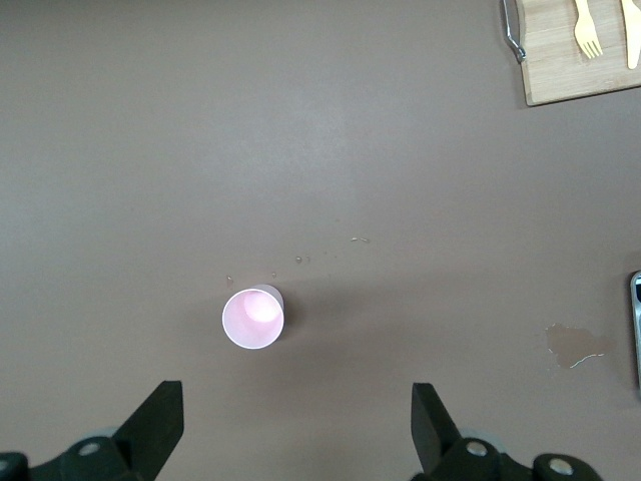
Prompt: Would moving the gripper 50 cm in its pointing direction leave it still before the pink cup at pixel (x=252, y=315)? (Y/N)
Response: N.

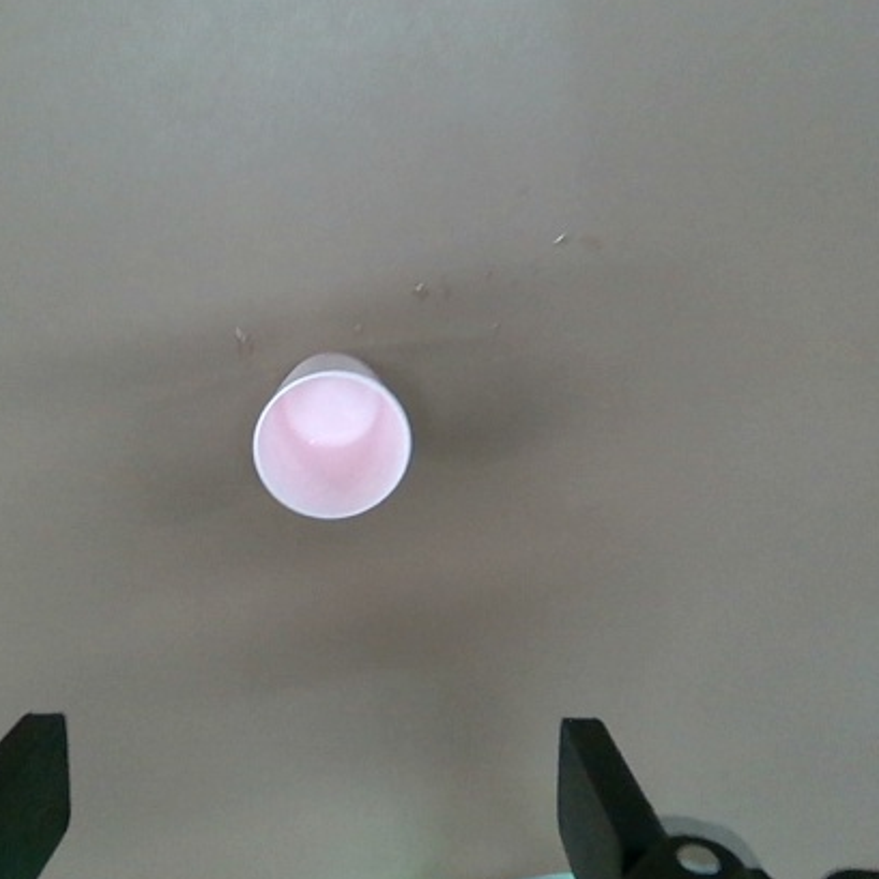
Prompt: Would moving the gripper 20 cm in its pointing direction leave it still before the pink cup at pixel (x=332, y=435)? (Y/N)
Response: Y.

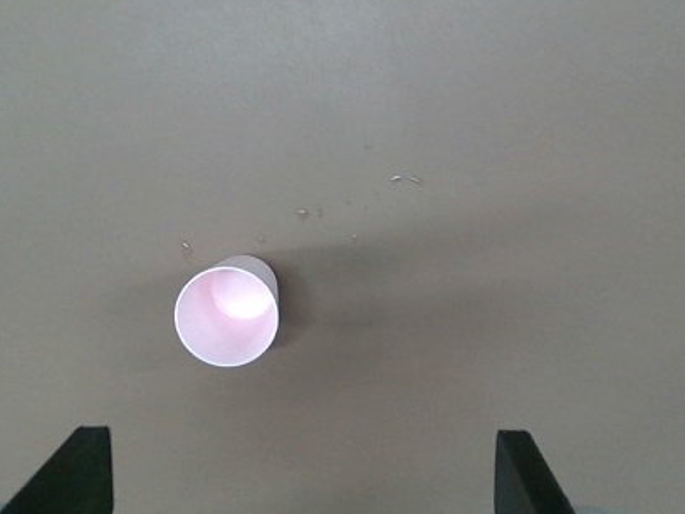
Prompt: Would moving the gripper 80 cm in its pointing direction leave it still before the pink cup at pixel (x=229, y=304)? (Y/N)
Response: N.

